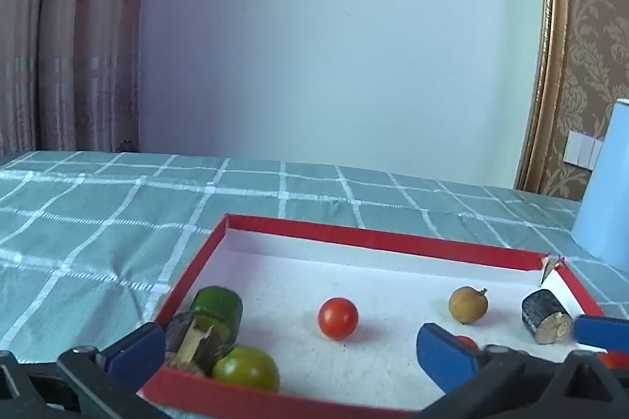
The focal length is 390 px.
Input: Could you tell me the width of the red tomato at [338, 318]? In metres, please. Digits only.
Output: 0.026
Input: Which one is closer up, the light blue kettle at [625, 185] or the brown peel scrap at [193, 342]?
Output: brown peel scrap
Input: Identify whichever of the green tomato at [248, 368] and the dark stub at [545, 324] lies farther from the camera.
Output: dark stub
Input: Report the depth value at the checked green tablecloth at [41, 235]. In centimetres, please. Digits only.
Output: 32.4
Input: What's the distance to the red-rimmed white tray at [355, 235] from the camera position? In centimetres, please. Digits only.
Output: 32.9
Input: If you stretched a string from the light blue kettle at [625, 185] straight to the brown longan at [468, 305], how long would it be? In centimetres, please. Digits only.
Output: 36.1
